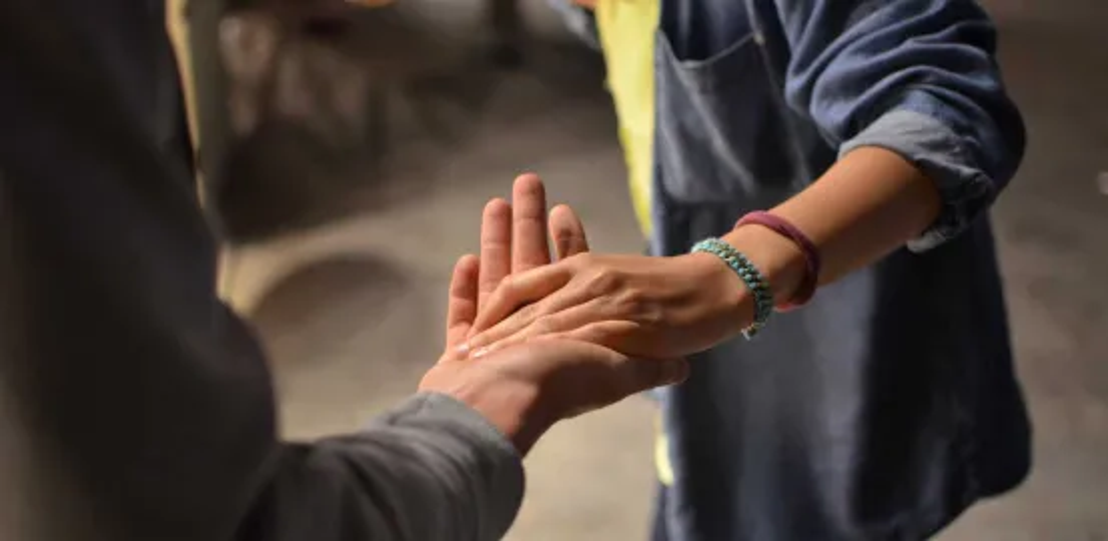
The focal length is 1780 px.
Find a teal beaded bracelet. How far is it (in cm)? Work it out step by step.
Pixel: (746, 277)
Endpoints: (714, 239), (768, 319)
Size in the image = √((768 - 714)² + (319 - 239)²) = 97 px
Real size ≈ 6.1 cm
Distance = focal length · real size / size in the image = 1780 · 6.1 / 97 = 111.9 cm
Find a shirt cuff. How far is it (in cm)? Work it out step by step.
Pixel: (934, 167)
Endpoints: (886, 113), (972, 221)
Size in the image = √((972 - 886)² + (221 - 113)²) = 138 px
Real size ≈ 8.8 cm
Distance = focal length · real size / size in the image = 1780 · 8.8 / 138 = 113.5 cm
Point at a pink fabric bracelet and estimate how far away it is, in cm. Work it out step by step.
Pixel: (802, 247)
Endpoints: (762, 211), (814, 293)
Size in the image = √((814 - 762)² + (293 - 211)²) = 97 px
Real size ≈ 6.3 cm
Distance = focal length · real size / size in the image = 1780 · 6.3 / 97 = 115.6 cm
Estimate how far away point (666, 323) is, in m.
1.10
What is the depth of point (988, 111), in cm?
116.4
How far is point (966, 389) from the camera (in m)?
1.39
